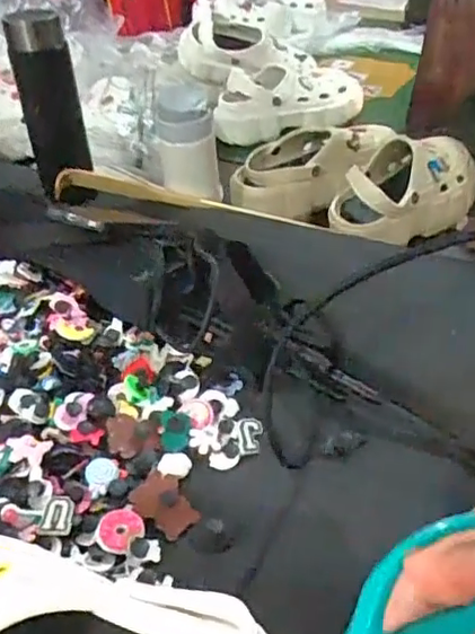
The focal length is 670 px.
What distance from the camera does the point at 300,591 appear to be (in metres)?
0.410

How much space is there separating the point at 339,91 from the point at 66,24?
0.480 meters

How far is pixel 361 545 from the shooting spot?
0.431 m

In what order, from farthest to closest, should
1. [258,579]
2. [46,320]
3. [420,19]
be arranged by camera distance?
1. [420,19]
2. [46,320]
3. [258,579]

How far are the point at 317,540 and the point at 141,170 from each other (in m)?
0.707

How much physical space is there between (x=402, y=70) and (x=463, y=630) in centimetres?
140.9

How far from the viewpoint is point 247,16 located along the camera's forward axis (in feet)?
5.358

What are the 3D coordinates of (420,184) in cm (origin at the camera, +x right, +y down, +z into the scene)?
(23.6, -17.1, 84.8)

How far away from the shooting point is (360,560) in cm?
42.5

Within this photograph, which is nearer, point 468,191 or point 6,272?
point 6,272

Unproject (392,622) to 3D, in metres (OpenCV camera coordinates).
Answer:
(0.053, 0.105, 0.229)

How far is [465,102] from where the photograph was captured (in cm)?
117.0

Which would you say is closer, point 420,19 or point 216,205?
point 216,205

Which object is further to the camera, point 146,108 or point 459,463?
point 146,108

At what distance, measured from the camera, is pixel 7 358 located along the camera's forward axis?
55.1 cm

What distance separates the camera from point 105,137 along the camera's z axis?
97.2cm

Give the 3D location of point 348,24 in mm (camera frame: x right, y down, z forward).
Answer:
(272, -721, 1619)

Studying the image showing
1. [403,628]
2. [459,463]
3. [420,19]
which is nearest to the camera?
[403,628]

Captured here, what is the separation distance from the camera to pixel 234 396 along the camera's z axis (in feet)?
1.694

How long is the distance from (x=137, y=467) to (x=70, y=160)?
51.7cm

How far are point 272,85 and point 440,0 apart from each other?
1.214ft

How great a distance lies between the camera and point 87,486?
1.447 ft

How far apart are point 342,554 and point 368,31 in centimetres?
148.0
